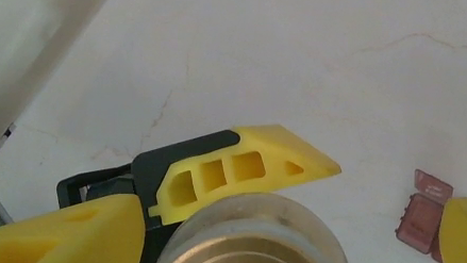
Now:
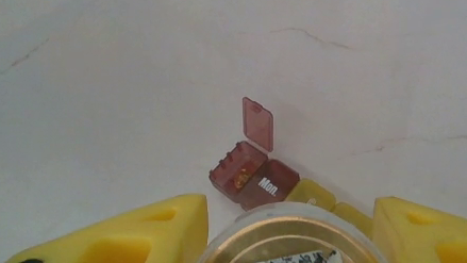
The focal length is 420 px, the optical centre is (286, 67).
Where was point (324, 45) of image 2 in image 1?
[456, 51]
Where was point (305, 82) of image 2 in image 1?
[449, 102]
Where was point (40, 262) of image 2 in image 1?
on the gripper
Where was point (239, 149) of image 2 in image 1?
[415, 203]
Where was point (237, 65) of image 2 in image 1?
[371, 92]
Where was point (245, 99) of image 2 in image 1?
[418, 171]
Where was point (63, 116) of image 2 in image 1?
hidden
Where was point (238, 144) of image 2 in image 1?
[412, 197]
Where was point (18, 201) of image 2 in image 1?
out of view
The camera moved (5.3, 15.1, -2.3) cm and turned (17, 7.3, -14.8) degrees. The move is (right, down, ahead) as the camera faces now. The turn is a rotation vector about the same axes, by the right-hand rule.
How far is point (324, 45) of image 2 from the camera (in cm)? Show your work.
Same point in image 1: (456, 51)
Lens distortion: small
Corrected for the turn = (456, 51) rotated by (-17, -7.3, 14.8) degrees = (385, 213)
Disparity in y = 213 - 45 = 168 px
Pixels from centre = 213 - 67 = 146 px
Depth = (focal length * move down - pixels from centre * move ahead) / disparity = (420 * 15.1 - 146 * (-2.3)) / 168 = (6342 - (-335.8)) / 168 = 6677.8 / 168 = 39.7 cm
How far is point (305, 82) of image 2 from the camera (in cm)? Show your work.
Same point in image 1: (449, 102)
Lens distortion: small
Corrected for the turn = (449, 102) rotated by (-17, -7.3, 14.8) degrees = (370, 266)
Disparity in y = 266 - 82 = 184 px
Pixels from centre = 266 - 67 = 199 px
Depth = (focal length * move down - pixels from centre * move ahead) / disparity = (420 * 15.1 - 199 * (-2.3)) / 184 = (6342 - (-457.7)) / 184 = 6799.7 / 184 = 37.0 cm
